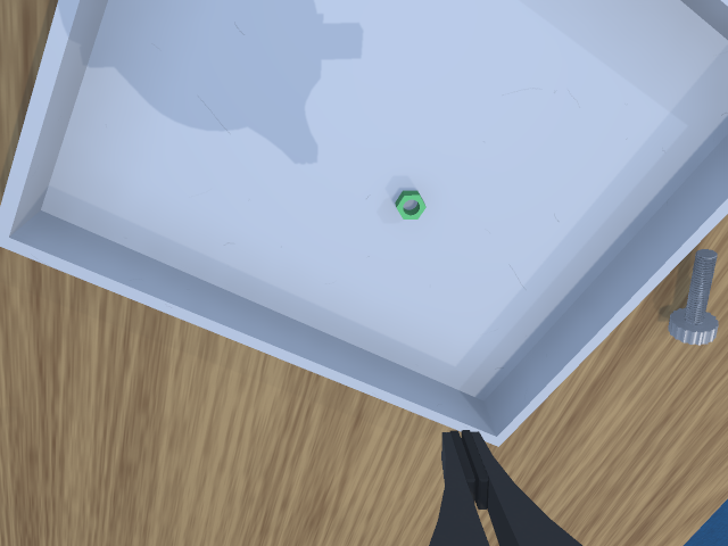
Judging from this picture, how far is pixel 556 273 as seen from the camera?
291 mm

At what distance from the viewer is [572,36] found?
23.0 centimetres

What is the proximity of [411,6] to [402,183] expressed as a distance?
78 mm

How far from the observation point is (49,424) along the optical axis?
328 mm

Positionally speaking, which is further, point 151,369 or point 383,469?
point 383,469

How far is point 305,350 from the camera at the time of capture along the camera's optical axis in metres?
0.28

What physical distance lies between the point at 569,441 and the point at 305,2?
32.0 cm

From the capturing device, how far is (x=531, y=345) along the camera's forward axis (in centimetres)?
31.6

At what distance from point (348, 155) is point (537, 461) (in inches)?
10.28

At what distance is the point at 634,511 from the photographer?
410mm

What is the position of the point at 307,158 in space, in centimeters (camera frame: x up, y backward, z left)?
(5.4, -25.0, 2.7)

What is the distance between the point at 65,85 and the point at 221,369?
0.17 meters

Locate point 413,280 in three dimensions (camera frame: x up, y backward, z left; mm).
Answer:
(-4, -288, -27)

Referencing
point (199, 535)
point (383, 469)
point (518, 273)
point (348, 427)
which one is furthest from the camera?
point (199, 535)

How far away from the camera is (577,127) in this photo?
250 millimetres

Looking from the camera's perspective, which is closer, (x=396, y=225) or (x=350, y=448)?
(x=396, y=225)

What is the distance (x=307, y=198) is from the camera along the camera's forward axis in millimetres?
260
